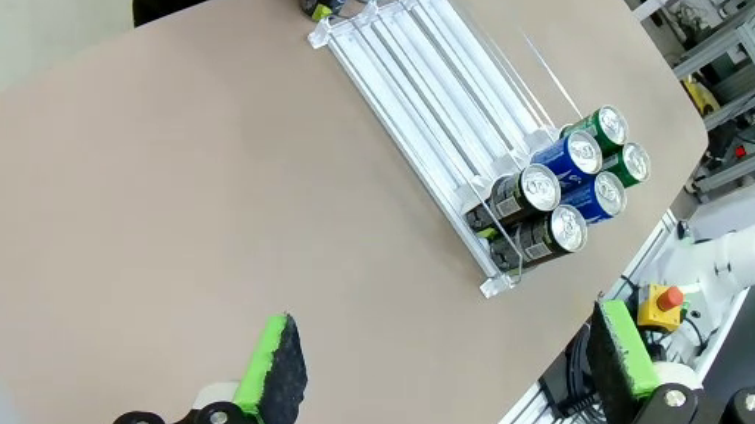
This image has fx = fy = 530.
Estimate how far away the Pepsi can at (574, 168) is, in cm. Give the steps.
True size ~ 5.4 cm
Edges: (558, 142), (584, 183)
Size in pixels = sqrt((584 - 558)**2 + (183 - 142)**2) = 49 px
Depth = focal length * true size / size in pixels = 530 * 5.4 / 49 = 58.4 cm
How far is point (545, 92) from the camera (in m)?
0.788
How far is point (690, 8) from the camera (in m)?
3.124
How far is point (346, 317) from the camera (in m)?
0.530
